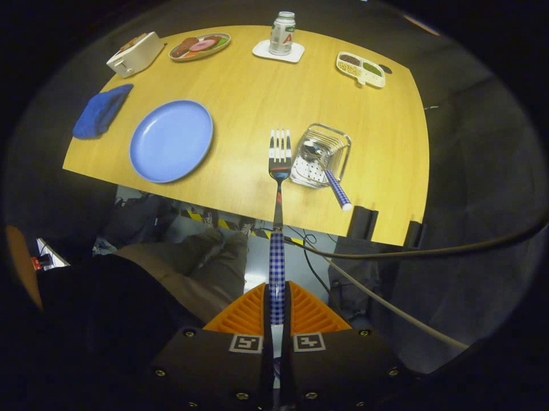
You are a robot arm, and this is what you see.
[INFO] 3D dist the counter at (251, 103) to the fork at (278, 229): 35.4 centimeters
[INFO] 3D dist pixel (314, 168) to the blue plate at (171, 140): 31.4 centimeters
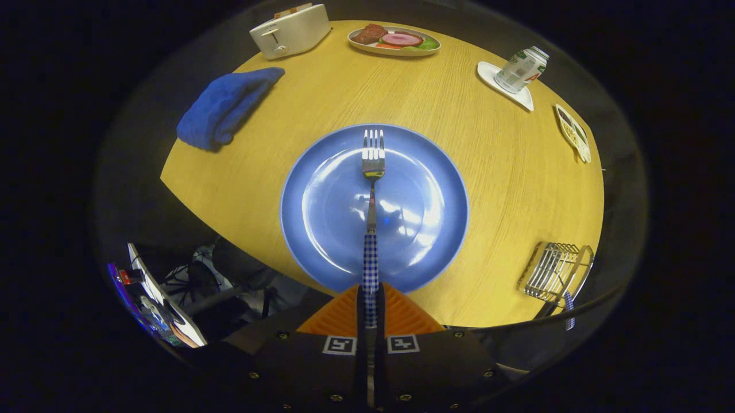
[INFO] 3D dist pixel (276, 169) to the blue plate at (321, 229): 11.2 centimeters
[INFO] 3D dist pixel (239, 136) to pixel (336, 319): 31.6 centimeters
